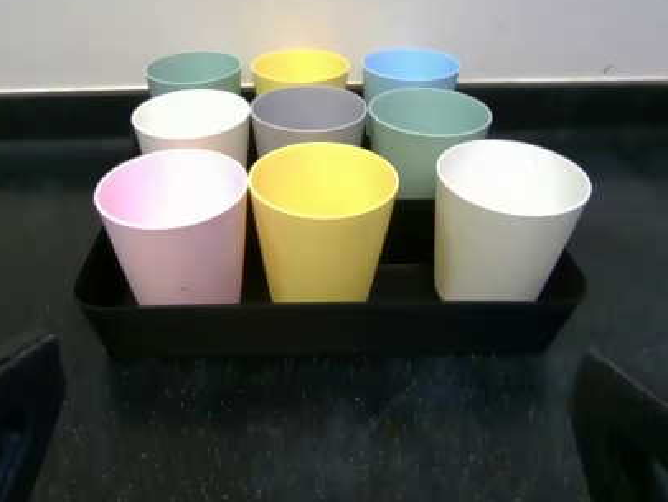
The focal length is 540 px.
Q1. If a person described the white cup at (510, 218) as being to the left of the yellow cup at (325, 218) here, did they get it right?
A1. no

Q2. If this photo were flipped left to right, which half would the white cup at (510, 218) appear in, left or right?
A2. left

